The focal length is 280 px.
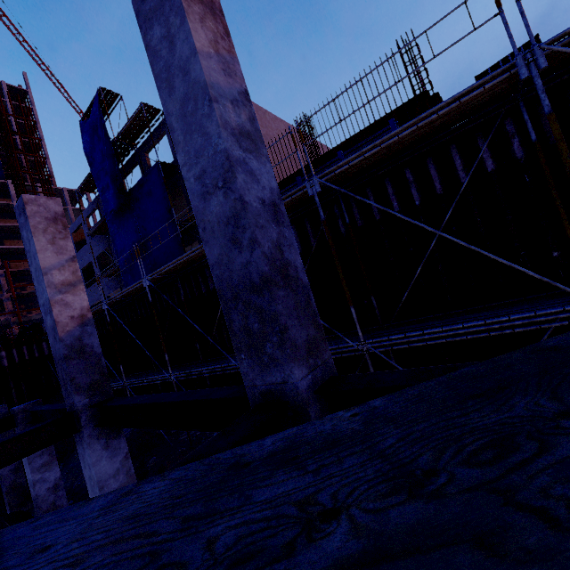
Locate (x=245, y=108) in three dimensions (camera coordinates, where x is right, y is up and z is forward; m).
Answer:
(-0.38, 1.70, 2.74)

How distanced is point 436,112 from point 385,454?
5.85 m

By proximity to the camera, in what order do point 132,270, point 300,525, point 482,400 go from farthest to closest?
1. point 132,270
2. point 482,400
3. point 300,525

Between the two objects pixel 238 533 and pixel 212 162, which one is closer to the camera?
pixel 238 533

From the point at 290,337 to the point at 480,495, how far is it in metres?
1.55

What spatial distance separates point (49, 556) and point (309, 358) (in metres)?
1.80

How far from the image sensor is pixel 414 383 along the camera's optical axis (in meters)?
1.91

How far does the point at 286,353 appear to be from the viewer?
2.26 m

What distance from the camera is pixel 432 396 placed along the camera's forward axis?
1605mm

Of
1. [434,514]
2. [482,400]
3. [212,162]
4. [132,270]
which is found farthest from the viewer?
[132,270]

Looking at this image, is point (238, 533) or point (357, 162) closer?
point (238, 533)

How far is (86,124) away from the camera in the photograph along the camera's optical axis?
2141 cm

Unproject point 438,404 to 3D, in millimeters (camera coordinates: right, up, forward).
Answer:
(809, -630, 1500)

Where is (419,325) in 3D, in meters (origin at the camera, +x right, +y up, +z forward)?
(3.04, -0.92, 6.47)

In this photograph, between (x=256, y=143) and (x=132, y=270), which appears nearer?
(x=256, y=143)

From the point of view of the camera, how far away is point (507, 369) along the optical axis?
65.2 inches

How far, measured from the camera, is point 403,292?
7320mm

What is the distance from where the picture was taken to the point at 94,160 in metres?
21.5

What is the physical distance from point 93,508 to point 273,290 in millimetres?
1681

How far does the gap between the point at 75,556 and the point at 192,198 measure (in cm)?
243

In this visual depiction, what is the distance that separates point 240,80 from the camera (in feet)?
9.19

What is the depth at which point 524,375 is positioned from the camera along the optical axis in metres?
1.53

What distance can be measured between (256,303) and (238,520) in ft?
4.85
